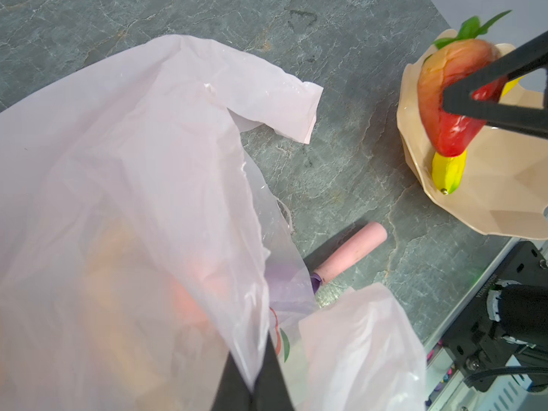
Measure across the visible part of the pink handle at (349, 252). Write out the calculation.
Actual size ~ 9.3 cm
Opposite edges: (319, 277), (382, 227)
Apparent size = sqrt((382 - 319)**2 + (277 - 227)**2) = 80 px
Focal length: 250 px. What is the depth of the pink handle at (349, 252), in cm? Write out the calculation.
Distance from the camera = focal length * actual size / apparent size = 250 * 9.3 / 80 = 29.1 cm
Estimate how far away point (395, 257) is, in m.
0.314
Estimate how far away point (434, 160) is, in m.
0.301
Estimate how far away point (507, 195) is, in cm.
32.8
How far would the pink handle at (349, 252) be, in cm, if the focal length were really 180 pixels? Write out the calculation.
Distance from the camera = focal length * actual size / apparent size = 180 * 9.3 / 80 = 20.9 cm
